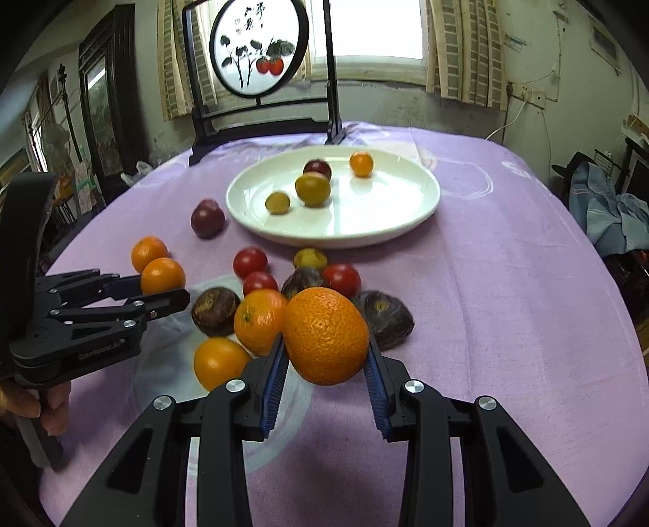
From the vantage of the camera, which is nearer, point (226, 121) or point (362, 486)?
point (362, 486)

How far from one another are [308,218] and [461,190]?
223 millimetres

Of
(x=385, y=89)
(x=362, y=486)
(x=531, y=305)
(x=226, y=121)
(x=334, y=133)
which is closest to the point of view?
(x=362, y=486)

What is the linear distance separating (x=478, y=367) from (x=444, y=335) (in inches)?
1.39

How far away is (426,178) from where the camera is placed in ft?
0.933

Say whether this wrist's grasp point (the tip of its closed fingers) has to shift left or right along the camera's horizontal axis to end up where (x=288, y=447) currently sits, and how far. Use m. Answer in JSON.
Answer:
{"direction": "left", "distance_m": 0.023}

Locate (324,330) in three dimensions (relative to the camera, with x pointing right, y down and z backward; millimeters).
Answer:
(0, 21, -92)

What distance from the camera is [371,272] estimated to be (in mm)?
213

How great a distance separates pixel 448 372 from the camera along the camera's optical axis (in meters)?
0.142

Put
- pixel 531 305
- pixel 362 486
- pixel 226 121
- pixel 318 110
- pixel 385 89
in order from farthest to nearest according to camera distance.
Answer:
1. pixel 226 121
2. pixel 318 110
3. pixel 385 89
4. pixel 531 305
5. pixel 362 486

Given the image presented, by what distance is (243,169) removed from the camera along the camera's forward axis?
40.5cm

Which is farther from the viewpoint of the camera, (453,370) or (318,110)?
(318,110)

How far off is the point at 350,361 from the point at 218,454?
6.0 centimetres

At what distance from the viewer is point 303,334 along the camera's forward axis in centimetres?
9.4

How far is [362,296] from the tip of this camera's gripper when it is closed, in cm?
5.1

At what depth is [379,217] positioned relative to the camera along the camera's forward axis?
10.31 inches

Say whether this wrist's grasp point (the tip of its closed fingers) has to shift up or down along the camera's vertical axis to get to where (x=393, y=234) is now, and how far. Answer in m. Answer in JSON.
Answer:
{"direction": "up", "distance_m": 0.072}

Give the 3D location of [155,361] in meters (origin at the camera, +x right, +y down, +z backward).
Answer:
(-0.136, 0.069, -0.158)

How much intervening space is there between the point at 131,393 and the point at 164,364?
0.042 m

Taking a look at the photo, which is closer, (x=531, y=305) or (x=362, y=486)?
(x=362, y=486)

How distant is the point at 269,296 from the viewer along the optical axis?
0.510 feet

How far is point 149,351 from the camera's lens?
0.542 feet

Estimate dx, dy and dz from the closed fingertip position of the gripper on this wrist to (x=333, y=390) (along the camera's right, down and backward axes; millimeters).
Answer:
(4, 34, -15)

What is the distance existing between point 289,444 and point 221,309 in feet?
0.344

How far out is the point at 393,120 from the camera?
0.930 m

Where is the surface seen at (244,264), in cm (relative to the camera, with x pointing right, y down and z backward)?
(-6.7, -1.0, -19.9)

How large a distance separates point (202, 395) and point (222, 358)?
4.3 cm
